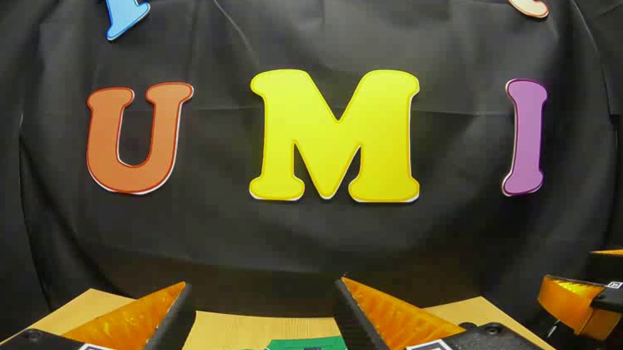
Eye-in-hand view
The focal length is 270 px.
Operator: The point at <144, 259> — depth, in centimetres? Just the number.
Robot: 50.0
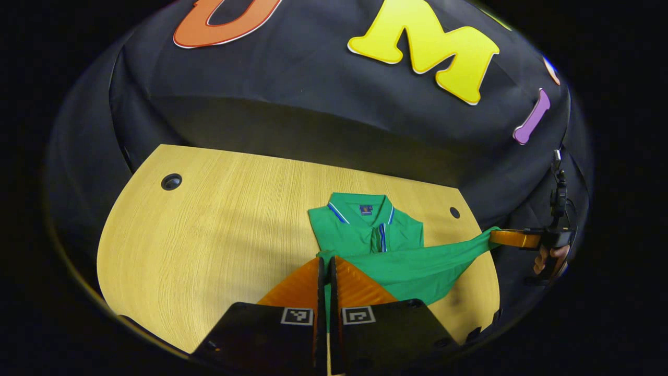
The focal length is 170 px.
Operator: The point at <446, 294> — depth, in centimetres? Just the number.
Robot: 24.9
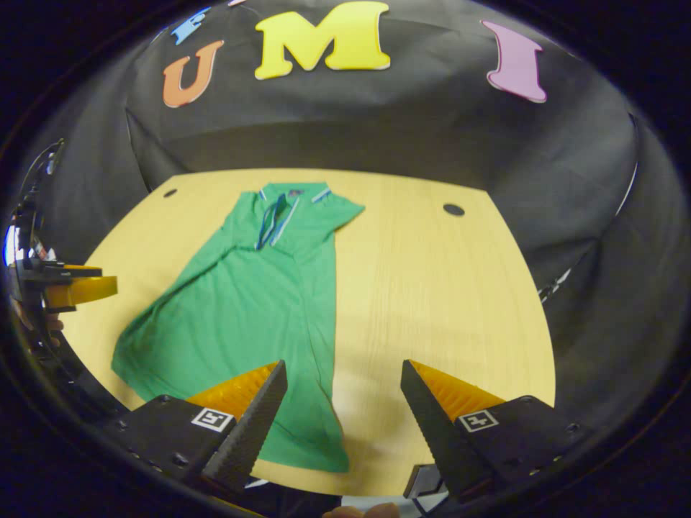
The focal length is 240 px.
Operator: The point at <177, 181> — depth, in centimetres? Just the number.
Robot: 64.6
